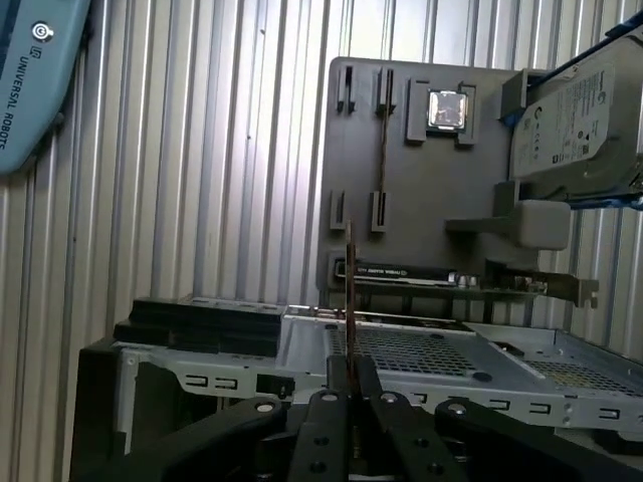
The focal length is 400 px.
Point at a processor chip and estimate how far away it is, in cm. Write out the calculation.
Position in the image: (447, 104)
Opposite edges: (427, 109), (466, 111)
Size in pixels = √((466 - 427)² + (111 - 109)²) = 39 px
Actual size ≈ 3.4 cm
Depth = focal length × actual size / size in pixels = 400 × 3.4 / 39 = 34.9 cm
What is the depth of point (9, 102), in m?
0.327
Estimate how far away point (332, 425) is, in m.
0.100
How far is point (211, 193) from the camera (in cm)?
36.6
